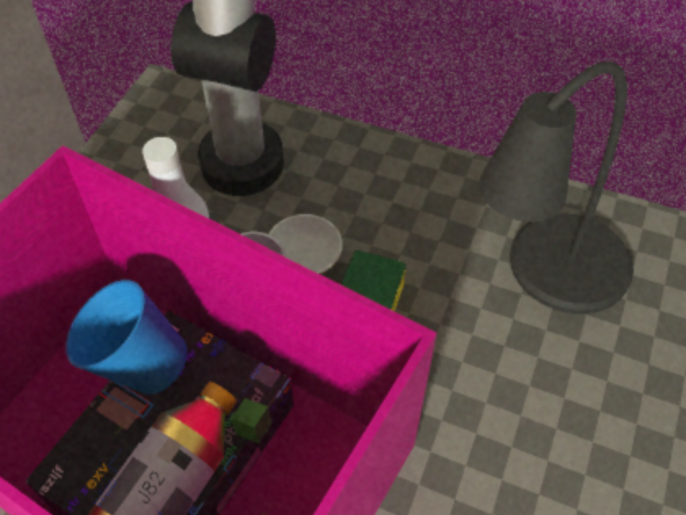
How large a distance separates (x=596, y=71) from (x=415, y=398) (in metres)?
0.288

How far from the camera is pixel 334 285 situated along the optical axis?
0.604m

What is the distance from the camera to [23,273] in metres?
0.708

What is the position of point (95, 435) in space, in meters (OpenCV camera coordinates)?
(-0.227, 0.163, 0.696)

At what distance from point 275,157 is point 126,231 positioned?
0.251 meters

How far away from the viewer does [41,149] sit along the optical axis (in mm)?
1227

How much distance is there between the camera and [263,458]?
2.450 ft

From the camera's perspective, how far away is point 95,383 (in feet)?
2.595

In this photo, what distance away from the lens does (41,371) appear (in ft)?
2.618

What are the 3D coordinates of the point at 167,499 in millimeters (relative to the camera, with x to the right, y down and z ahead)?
(-138, 190, 602)

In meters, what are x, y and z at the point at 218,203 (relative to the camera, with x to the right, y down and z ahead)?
(-0.153, -0.066, 0.935)

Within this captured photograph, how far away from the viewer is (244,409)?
0.684m

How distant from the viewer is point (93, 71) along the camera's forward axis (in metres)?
2.027

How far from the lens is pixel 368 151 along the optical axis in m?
0.984
